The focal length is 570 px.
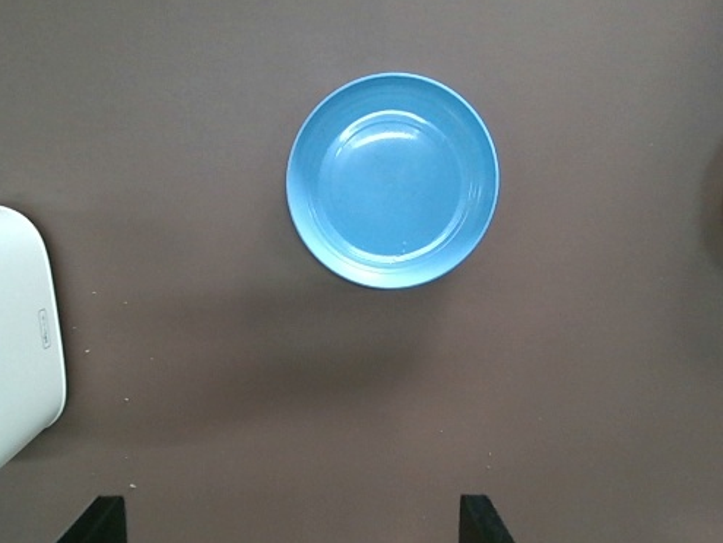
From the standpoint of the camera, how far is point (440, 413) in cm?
60.5

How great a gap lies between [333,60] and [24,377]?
0.400 meters

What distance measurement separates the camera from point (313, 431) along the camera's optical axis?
23.54 inches

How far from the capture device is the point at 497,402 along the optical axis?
1.994 ft

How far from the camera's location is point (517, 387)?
60.7 cm

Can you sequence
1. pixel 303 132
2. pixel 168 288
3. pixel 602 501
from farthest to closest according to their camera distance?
1. pixel 602 501
2. pixel 168 288
3. pixel 303 132

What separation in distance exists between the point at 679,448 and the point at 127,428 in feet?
1.981

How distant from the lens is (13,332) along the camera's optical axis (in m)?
0.462

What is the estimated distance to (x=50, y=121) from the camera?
20.54 inches

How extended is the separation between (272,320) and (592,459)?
38.4 cm

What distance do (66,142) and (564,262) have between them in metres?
0.503

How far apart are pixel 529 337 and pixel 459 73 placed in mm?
274

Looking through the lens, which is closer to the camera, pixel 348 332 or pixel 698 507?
pixel 348 332

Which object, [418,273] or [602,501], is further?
[602,501]

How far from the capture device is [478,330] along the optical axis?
592 mm

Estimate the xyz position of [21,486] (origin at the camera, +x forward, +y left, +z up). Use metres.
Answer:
(0.582, 0.370, -0.234)

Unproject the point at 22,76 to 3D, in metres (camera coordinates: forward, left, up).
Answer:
(0.513, 0.315, 0.182)

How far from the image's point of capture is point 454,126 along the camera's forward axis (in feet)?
1.762

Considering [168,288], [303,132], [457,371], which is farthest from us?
[457,371]

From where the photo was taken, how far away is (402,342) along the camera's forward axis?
0.588m

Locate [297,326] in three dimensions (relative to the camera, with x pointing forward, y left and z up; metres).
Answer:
(0.576, 0.066, -0.056)

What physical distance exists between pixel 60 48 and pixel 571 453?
2.168ft

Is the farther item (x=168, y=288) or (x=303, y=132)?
(x=168, y=288)
